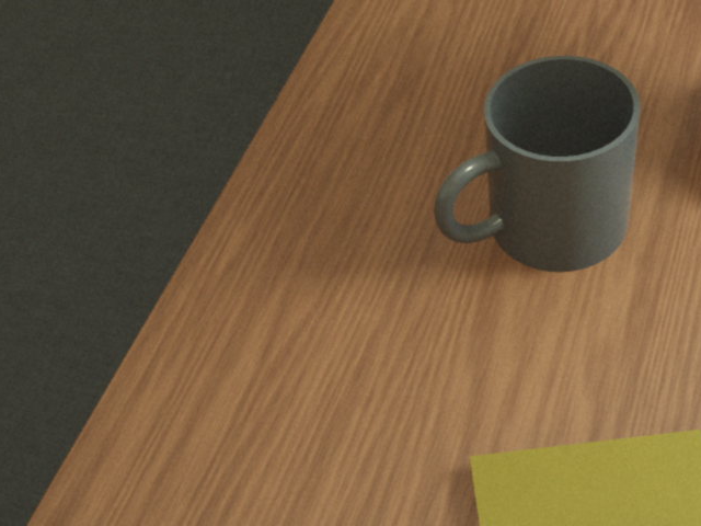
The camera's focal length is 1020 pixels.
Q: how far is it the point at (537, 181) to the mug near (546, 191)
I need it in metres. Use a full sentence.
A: The distance separating the point at (537, 181) and the mug near (546, 191) is roughly 0.008 m.
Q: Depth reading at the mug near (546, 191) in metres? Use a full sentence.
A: The image puts the mug near (546, 191) at a depth of 0.503 m.
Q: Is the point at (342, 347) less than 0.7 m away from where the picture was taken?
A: Yes.
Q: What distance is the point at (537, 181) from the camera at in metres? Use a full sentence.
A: The point at (537, 181) has a depth from the camera of 0.500 m.
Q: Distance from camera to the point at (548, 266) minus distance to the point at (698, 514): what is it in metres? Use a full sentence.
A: With the point at (698, 514) set to zero depth, the point at (548, 266) sits at 0.102 m.
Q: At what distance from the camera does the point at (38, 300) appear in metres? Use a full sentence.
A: The z-distance from the camera to the point at (38, 300) is 1.470 m.
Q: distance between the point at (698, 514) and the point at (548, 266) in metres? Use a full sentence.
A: The actual distance between the point at (698, 514) and the point at (548, 266) is close to 0.156 m.
